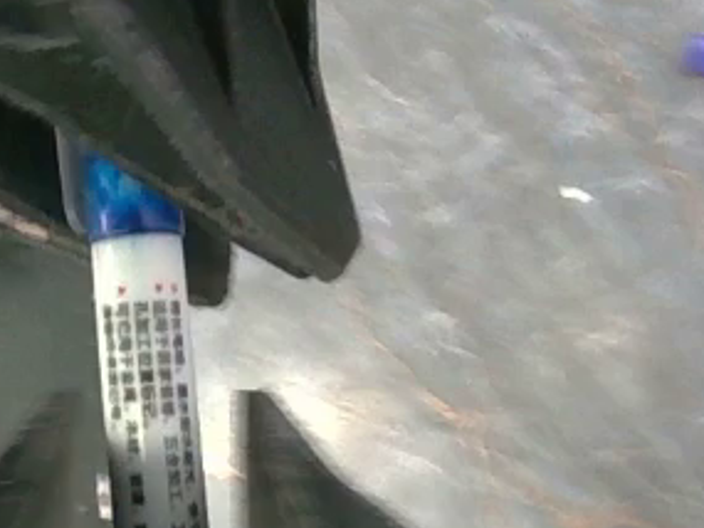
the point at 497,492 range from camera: 33.7 centimetres.
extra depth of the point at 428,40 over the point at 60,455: 27.9 centimetres.
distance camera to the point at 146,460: 11.9 centimetres.
